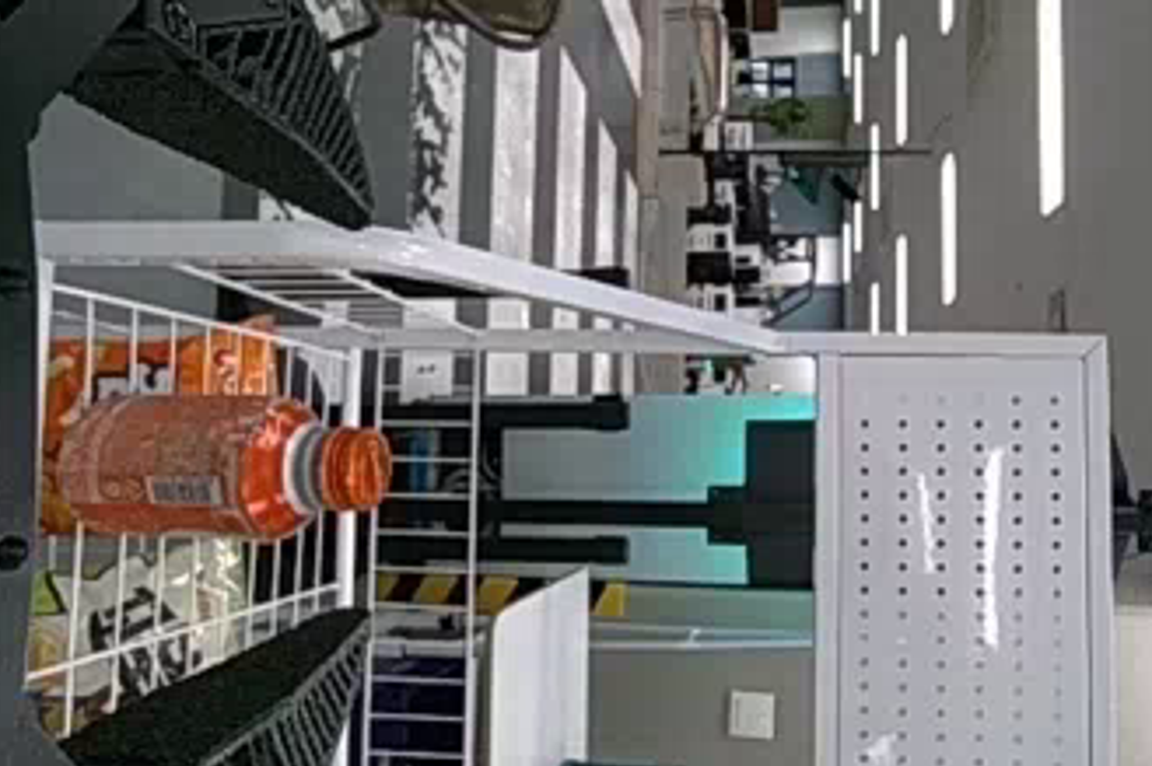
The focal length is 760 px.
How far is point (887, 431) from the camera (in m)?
0.512
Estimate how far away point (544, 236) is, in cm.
395.7
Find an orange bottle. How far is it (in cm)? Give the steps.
Location: (180, 463)
Edge pixels: (57, 466), (390, 466)
Apparent span = 390 - 57 = 333 px
Real span ≈ 13.8 cm
Depth = focal length · real span / apparent span = 760 · 13.8 / 333 = 31.5 cm
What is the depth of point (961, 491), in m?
0.504
